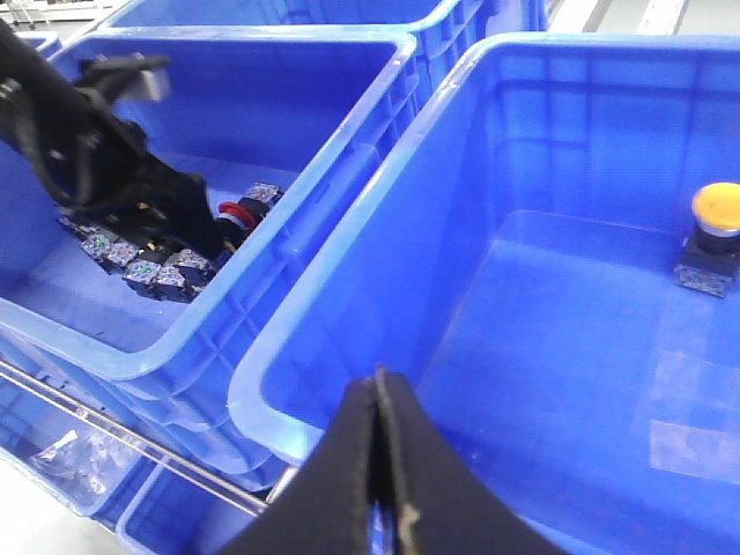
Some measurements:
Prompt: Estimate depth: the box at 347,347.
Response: 11.9 inches.

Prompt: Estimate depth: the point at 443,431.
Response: 14.8 inches.

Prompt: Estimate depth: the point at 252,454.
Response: 13.8 inches.

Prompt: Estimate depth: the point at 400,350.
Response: 14.2 inches.

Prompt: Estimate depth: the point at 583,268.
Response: 16.8 inches.

